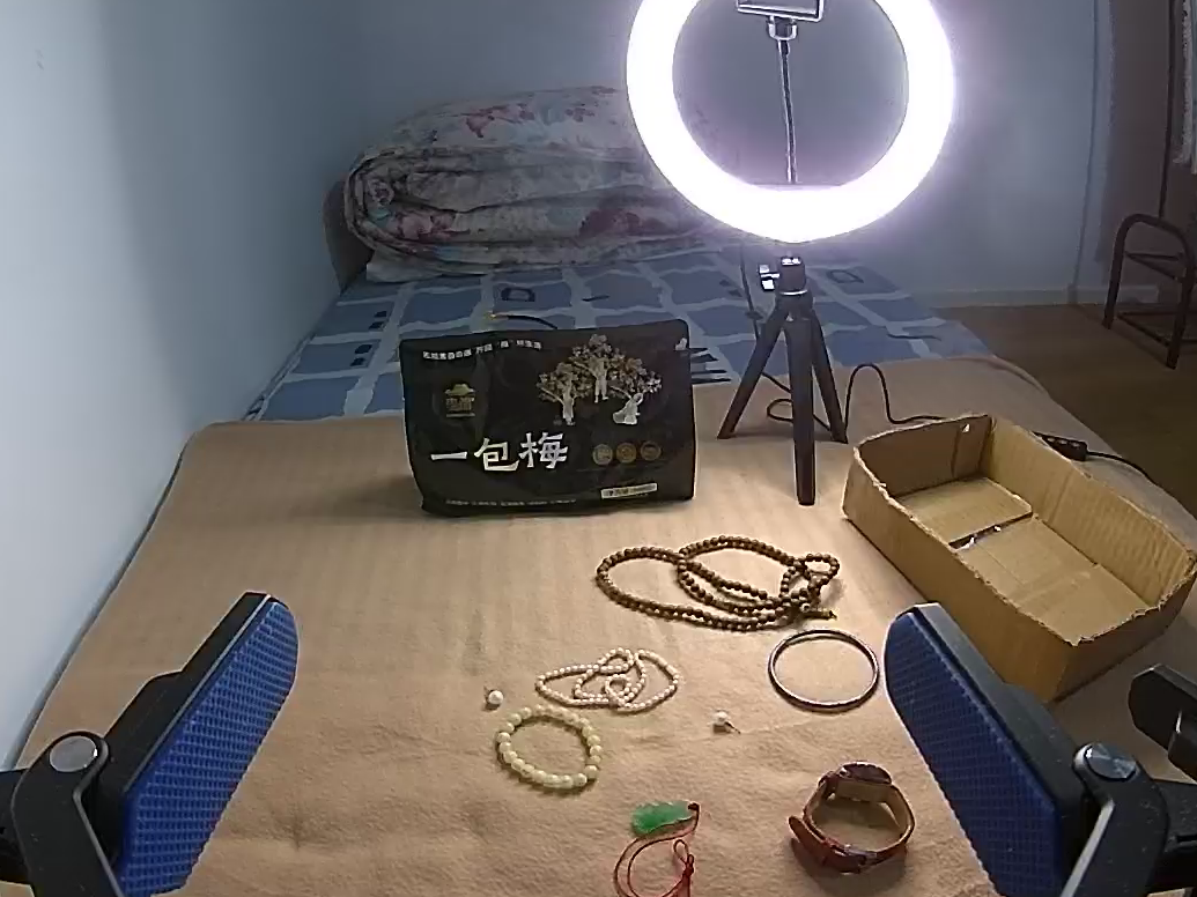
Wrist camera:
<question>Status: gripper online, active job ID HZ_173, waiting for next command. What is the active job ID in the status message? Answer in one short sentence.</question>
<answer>The active job ID is HZ_173.</answer>
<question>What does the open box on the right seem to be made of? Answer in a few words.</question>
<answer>Brown corrugated cardboard</answer>
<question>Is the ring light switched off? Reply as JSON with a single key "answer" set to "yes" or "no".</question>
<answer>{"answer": "no"}</answer>
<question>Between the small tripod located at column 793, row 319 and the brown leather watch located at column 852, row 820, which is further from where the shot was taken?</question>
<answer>the small tripod</answer>
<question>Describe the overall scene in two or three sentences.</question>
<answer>A two-jawed gripper with blue textured pads faces a bed covered partly by a tan blanket, with beaded jewelry, a bangle, a watch and a green pendant laid out on it. Behind them are a black printed bag, an open box and a lit ring light on a tripod. A rolled-up floral quilt rests at the far end of the bed.</answer>
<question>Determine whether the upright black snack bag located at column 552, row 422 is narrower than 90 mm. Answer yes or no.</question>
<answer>no</answer>
